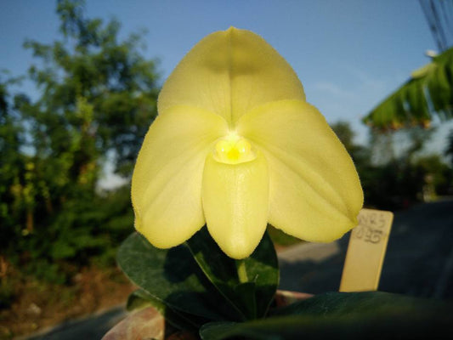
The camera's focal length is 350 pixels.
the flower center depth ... 0.126 metres.
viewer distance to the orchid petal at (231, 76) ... 0.120 metres.
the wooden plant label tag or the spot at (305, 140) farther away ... The wooden plant label tag.
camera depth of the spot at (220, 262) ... 0.150 metres.
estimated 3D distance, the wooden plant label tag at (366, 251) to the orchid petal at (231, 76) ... 0.112 metres.
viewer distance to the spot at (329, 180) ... 0.111 metres.
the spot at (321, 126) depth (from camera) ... 0.107 metres.
